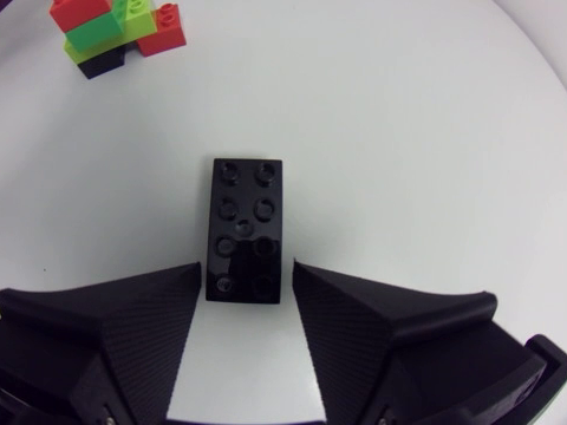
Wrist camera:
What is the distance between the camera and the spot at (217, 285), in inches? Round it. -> 4 in
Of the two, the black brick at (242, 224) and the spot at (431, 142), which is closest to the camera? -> The black brick at (242, 224)
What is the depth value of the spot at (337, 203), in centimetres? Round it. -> 14 cm
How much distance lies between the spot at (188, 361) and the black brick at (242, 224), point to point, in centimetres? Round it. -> 8 cm
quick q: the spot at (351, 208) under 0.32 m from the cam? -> Yep
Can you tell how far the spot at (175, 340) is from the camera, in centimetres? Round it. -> 8 cm
